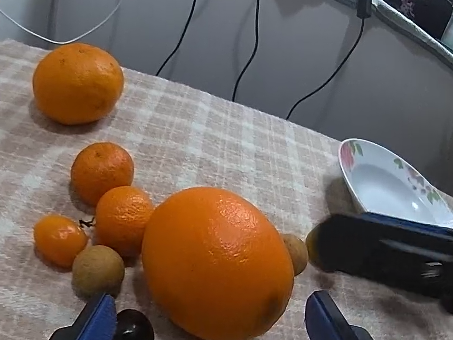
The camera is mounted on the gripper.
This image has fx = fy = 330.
breadth of the large orange at <217, 265>	73 mm
the white floral plate at <384, 185> distance from viewpoint	325 mm
real distance the white floral plate at <384, 185> to the large orange at <217, 265>	282 mm
